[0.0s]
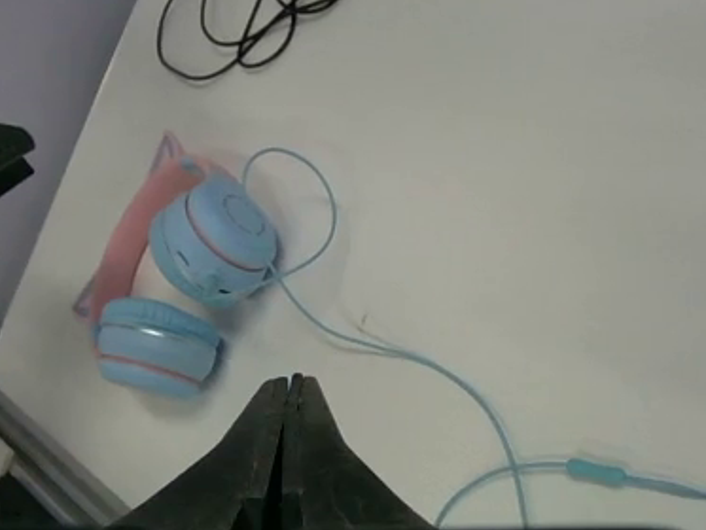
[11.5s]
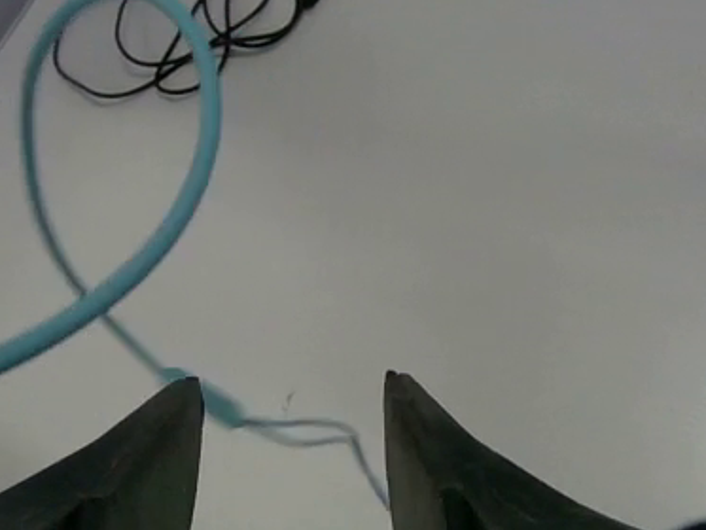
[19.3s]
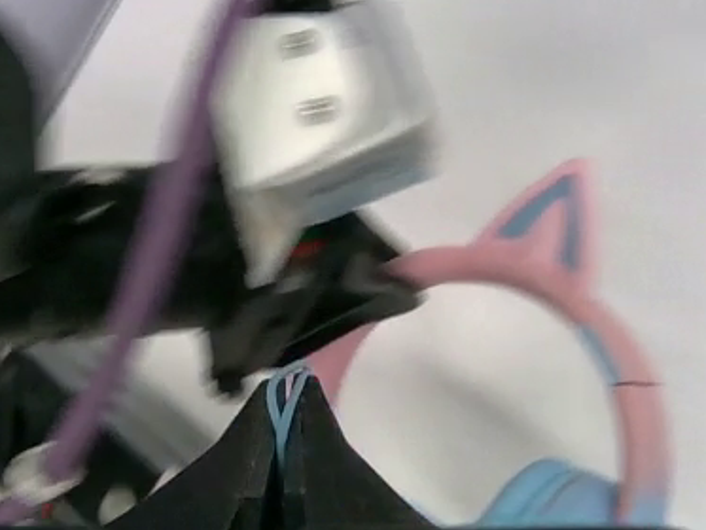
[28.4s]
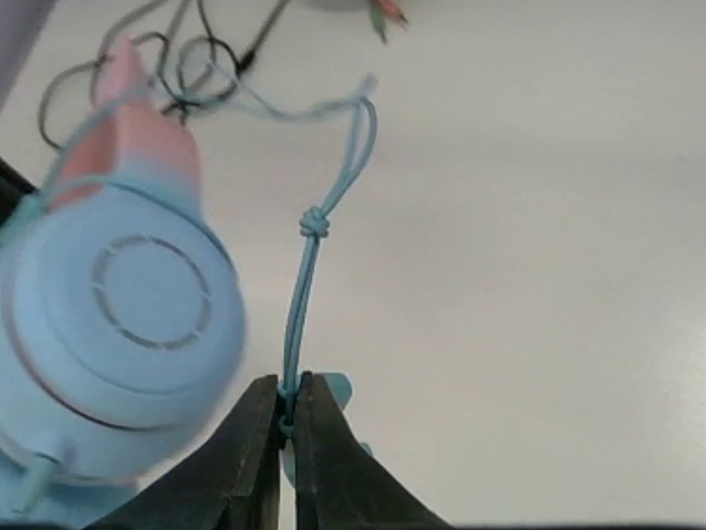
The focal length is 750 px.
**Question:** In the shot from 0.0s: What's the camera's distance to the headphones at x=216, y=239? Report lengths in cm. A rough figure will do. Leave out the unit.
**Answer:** 46

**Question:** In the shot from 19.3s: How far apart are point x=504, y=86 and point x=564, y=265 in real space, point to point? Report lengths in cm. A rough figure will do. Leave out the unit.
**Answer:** 26

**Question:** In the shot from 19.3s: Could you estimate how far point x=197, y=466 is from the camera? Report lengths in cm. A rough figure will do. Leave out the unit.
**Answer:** 10

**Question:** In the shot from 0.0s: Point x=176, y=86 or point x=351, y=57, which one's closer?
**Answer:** point x=351, y=57

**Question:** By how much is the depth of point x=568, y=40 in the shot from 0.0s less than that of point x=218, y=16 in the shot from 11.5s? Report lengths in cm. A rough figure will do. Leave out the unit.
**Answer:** 12

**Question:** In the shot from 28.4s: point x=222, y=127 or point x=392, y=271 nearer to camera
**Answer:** point x=392, y=271

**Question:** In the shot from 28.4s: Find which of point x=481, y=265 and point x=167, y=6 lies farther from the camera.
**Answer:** point x=167, y=6

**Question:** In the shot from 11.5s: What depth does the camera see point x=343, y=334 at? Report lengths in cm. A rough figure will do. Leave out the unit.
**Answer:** 38

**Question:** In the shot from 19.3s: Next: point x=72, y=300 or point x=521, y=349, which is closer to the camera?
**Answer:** point x=72, y=300

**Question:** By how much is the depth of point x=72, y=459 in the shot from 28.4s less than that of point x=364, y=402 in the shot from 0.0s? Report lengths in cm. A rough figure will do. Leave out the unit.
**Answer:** 24

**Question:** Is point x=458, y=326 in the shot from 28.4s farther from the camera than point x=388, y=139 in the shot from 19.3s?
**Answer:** Yes.

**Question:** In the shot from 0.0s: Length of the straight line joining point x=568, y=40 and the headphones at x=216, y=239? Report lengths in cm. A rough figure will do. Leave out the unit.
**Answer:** 23

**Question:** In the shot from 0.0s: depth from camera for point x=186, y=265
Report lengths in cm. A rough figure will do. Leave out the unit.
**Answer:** 45

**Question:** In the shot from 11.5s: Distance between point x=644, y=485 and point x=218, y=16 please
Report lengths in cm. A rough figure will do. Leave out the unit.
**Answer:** 42

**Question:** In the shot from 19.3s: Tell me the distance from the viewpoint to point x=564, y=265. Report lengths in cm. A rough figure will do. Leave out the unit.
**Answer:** 27

